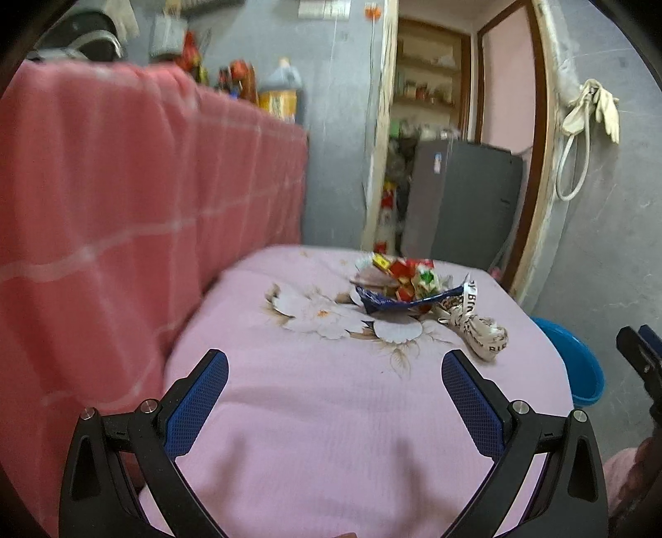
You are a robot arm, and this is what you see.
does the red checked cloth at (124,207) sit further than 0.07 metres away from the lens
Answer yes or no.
Yes.

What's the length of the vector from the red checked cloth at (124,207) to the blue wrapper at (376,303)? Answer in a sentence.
The direct distance between the red checked cloth at (124,207) and the blue wrapper at (376,303) works out to 0.246 metres.

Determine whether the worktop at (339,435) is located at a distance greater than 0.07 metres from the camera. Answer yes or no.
Yes.

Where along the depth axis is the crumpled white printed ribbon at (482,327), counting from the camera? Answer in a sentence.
From the lens, the crumpled white printed ribbon at (482,327) is about 0.213 metres away.

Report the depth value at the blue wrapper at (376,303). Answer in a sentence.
The depth at the blue wrapper at (376,303) is 0.266 metres.

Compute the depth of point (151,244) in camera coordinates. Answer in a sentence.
The picture puts point (151,244) at a depth of 0.165 metres.

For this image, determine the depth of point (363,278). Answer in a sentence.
Point (363,278) lies at roughly 0.345 metres from the camera.

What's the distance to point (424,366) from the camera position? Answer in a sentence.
Point (424,366) appears at a camera distance of 0.209 metres.

